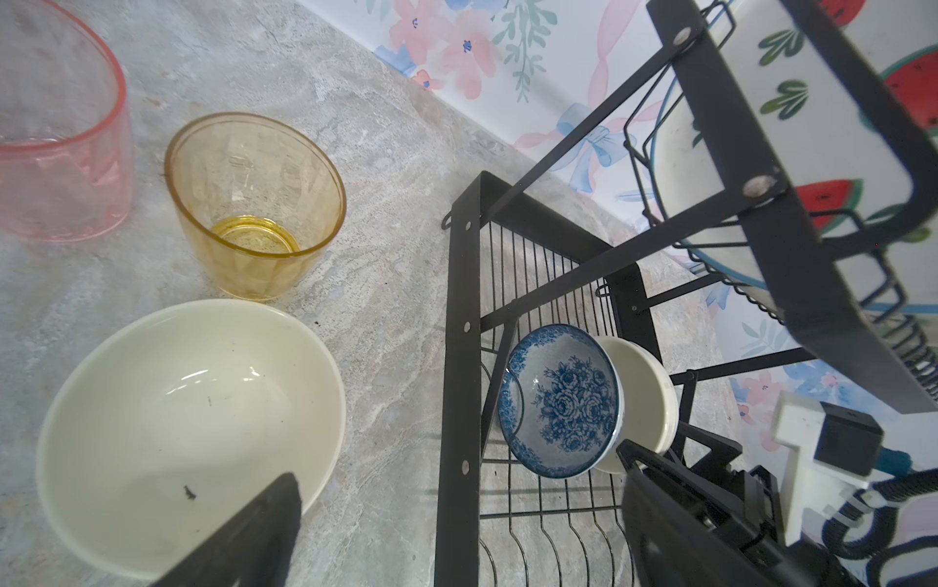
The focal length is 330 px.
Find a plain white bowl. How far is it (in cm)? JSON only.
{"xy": [650, 424], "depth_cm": 27.0}
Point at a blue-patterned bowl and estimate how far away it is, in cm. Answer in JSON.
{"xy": [562, 402], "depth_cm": 31.5}
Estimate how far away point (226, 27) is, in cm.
29.7
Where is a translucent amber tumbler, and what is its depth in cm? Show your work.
Pixel: (232, 153)
Opposite edges: (189, 243), (318, 147)
Span in pixels = √((318 − 189)² + (243 − 147)²) = 161 px
Actual span ≈ 8.5 cm
Depth = focal length × actual span ÷ span in pixels = 330 × 8.5 ÷ 161 = 17.4 cm
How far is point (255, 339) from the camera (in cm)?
19.4
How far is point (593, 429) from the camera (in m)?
0.28
